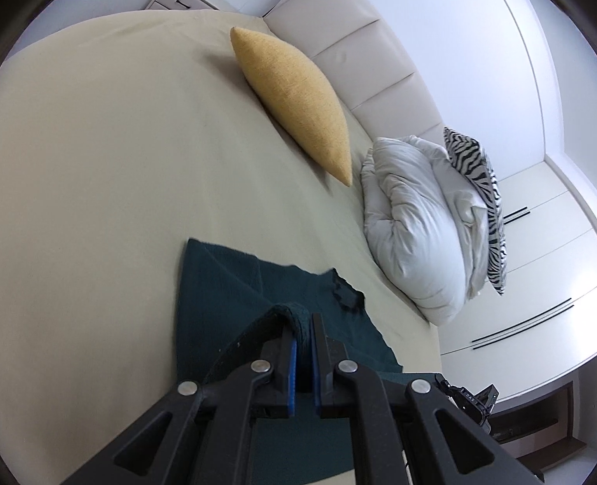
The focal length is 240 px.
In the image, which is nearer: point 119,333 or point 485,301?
point 119,333

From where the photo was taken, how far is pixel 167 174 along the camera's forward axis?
206mm

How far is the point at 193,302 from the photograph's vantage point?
0.18 m

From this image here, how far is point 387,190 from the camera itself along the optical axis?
2.180 feet

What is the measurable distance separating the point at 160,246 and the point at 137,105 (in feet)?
0.58

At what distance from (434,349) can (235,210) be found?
1.02m

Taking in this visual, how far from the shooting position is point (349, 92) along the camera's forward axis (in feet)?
4.07

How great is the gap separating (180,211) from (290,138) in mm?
346

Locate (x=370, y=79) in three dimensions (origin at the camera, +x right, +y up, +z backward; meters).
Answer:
(0.431, 1.004, -1.159)

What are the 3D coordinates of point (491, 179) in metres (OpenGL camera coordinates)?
(0.492, 0.172, -0.449)

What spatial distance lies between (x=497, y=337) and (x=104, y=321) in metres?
1.98

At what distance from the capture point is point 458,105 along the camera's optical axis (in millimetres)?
1251

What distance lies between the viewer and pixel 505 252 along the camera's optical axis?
21.72 inches

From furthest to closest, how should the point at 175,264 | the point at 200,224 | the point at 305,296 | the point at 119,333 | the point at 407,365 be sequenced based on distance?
the point at 407,365, the point at 305,296, the point at 200,224, the point at 175,264, the point at 119,333

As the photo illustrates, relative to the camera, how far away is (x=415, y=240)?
50.8 cm

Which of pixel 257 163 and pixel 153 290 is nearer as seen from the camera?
pixel 153 290

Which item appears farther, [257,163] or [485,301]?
[485,301]

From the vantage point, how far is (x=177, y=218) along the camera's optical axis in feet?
0.66

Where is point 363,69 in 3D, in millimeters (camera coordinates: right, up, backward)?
(381, 1042, -1118)

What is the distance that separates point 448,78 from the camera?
3.733 feet

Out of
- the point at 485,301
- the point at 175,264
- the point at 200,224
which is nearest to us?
the point at 175,264

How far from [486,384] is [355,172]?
1712 millimetres

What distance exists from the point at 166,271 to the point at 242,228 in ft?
0.35
